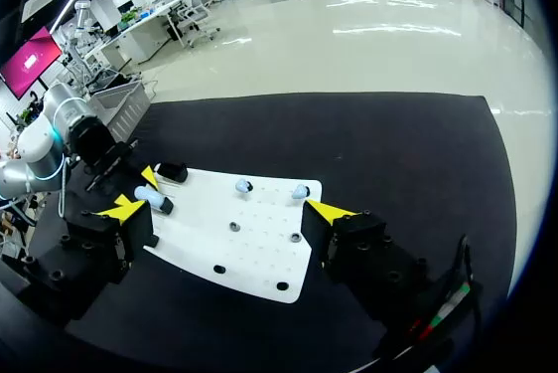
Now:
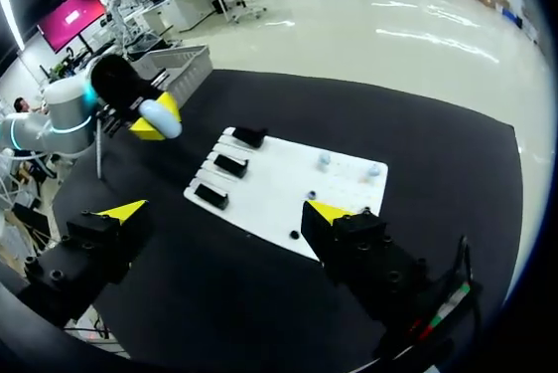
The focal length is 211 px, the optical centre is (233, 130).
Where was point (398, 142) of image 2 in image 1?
[335, 152]
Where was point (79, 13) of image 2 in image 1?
[37, 57]
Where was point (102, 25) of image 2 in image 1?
[65, 64]
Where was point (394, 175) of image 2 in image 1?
[332, 191]
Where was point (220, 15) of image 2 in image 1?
[176, 41]
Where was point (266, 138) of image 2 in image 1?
[189, 171]
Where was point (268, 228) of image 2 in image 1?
[197, 262]
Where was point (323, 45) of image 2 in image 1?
[277, 56]
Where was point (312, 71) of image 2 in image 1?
[268, 84]
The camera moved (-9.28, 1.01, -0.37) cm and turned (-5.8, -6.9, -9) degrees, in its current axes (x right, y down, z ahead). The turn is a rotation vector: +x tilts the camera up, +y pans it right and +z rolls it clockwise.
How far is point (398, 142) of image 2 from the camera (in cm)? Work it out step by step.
Match in image 1: (335, 152)
Lens distortion: too large to triangulate
Estimated depth: about 26.2 cm
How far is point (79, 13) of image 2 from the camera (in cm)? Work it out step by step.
Match in image 1: (37, 57)
Lens distortion: too large to triangulate
Estimated depth: about 119.4 cm
